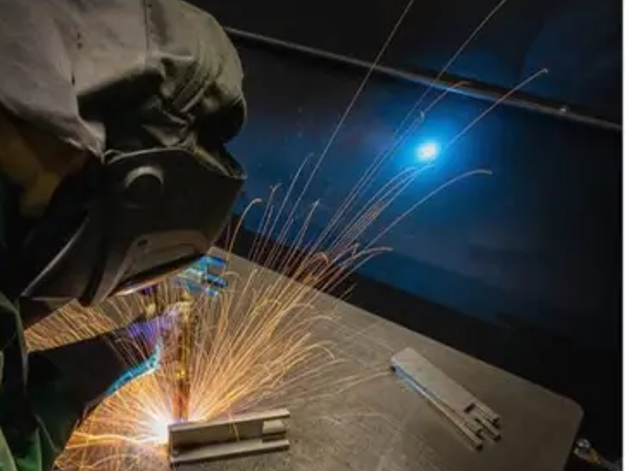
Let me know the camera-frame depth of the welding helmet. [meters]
1.6 metres

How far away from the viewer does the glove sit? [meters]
2.0 metres

